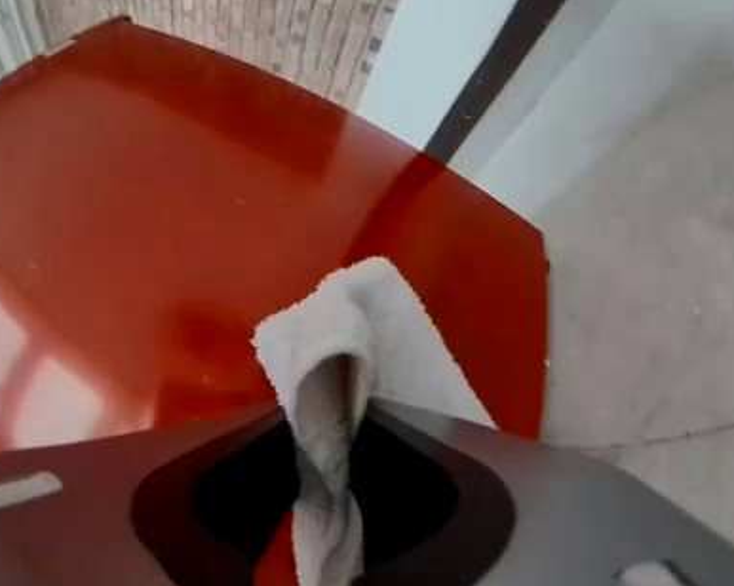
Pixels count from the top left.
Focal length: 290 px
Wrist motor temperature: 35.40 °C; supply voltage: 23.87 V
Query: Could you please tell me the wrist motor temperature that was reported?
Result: The wrist motor temperature is 35.40 °C.
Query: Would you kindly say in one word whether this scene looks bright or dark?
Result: Bright
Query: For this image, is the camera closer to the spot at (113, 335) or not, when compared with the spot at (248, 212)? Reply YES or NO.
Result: YES
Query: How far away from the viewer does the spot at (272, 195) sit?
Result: about 16.4 centimetres
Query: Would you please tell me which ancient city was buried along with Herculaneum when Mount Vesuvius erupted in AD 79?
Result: Pompeii
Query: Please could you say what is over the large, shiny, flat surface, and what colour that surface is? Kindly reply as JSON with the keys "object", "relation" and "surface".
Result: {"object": "pale cloth", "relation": "over", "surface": "shiny red surface"}
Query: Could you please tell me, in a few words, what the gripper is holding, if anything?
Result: A pale grey or white cloth
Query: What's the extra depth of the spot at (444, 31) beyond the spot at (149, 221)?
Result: about 42.5 centimetres
